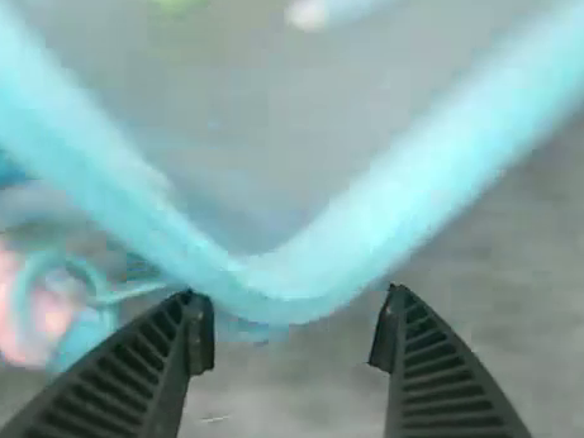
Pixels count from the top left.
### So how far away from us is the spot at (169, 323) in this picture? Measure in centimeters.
From where the picture was taken, the spot at (169, 323) is about 11.3 cm away.

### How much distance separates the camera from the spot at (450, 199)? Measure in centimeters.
The z-distance from the camera to the spot at (450, 199) is 14.9 cm.

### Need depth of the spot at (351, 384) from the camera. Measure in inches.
The z-distance from the camera to the spot at (351, 384) is 6.3 in.

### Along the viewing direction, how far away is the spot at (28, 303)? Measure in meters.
The depth of the spot at (28, 303) is 0.140 m.

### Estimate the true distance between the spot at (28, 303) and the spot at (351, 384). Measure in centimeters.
From the spot at (28, 303) to the spot at (351, 384) it is 8.7 cm.

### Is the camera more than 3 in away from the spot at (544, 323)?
Yes.

